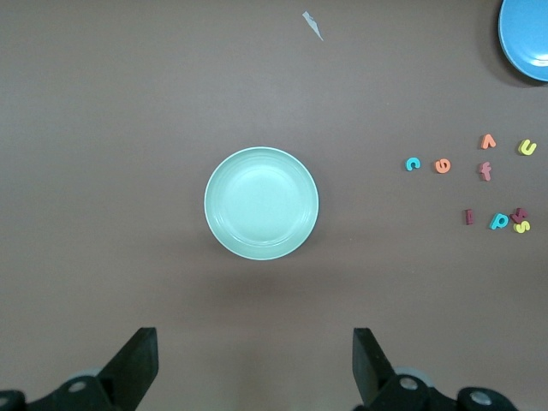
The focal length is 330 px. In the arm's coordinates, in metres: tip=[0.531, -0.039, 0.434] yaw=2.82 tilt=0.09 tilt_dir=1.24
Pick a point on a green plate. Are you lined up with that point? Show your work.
Green plate: pixel (261, 193)
Spot straight below the gripper: (271, 200)
Gap right in the image ≈ -0.017 m
Gap up in the image ≈ 0.013 m
Image right, in the arm's axes = (cos(yaw), sin(yaw)) = (cos(2.82), sin(2.82)) = (-0.949, 0.316)
Image up, in the arm's axes = (-sin(yaw), cos(yaw)) = (-0.316, -0.949)
Move = gap right × image right + gap up × image up = -0.017 × (-0.949, 0.316) + 0.013 × (-0.316, -0.949) = (0.012, -0.018) m
New position = tip + move = (0.531, -0.039) + (0.012, -0.018) = (0.543, -0.057) m
Distance to move = √(0.012² + (-0.018)²) = 0.022 m
Lined up (within 0.02 m)? 0.022 ≥ 0.02, so no
